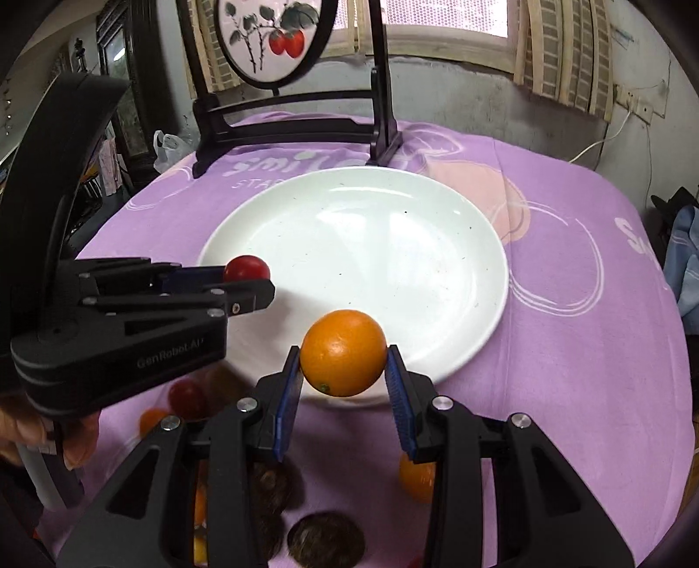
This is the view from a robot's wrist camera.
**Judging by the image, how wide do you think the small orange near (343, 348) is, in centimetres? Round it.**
Around 3 centimetres.

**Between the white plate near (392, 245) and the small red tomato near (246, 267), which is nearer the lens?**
The small red tomato.

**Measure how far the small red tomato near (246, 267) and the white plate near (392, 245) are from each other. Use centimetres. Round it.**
Around 13 centimetres.

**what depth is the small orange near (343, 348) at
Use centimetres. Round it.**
Around 10 centimetres.

